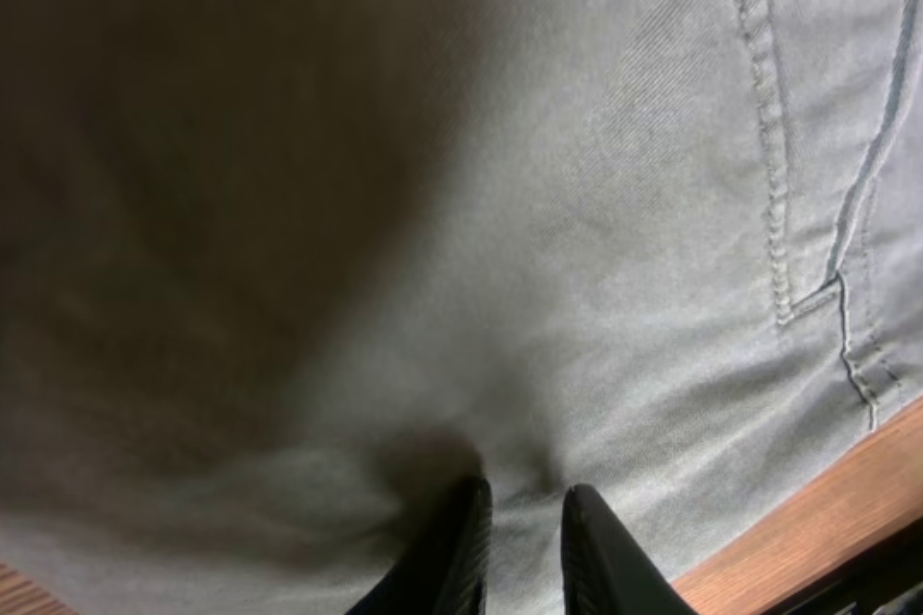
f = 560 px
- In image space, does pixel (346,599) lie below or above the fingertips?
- below
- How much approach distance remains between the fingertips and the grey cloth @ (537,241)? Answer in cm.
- about 3.4 centimetres
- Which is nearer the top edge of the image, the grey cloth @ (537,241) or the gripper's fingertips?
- the grey cloth @ (537,241)
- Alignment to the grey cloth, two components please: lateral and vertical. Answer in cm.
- 0.2 centimetres right / 3.6 centimetres up
